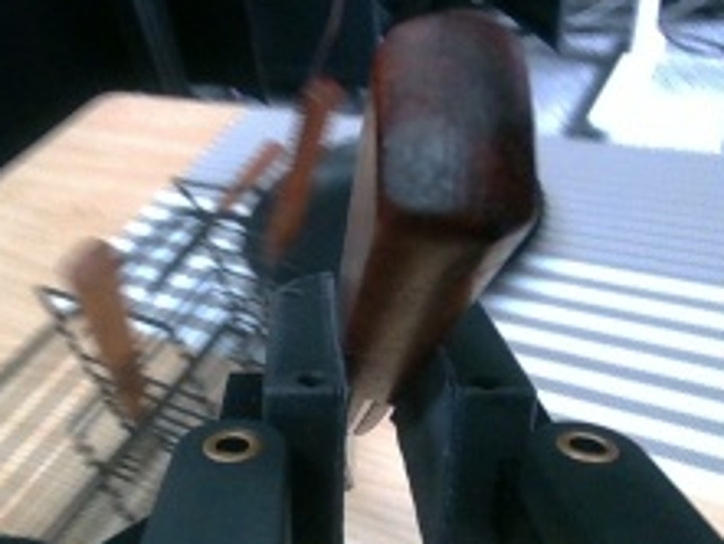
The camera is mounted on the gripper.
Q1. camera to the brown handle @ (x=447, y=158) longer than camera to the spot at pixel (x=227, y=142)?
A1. Nope

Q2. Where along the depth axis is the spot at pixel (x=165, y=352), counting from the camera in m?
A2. 0.468 meters

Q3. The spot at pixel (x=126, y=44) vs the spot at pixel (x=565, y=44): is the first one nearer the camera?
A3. Yep

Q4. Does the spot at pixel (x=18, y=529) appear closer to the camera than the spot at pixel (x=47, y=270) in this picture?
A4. Yep

